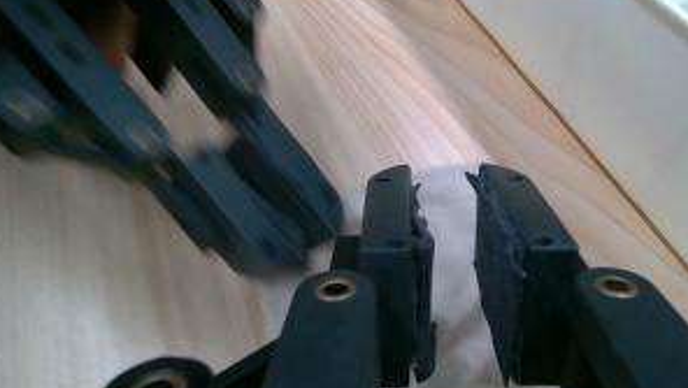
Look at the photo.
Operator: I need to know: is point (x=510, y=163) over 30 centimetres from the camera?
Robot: no
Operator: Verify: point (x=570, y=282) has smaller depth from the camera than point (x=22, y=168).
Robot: yes
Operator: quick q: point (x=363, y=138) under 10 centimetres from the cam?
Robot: no
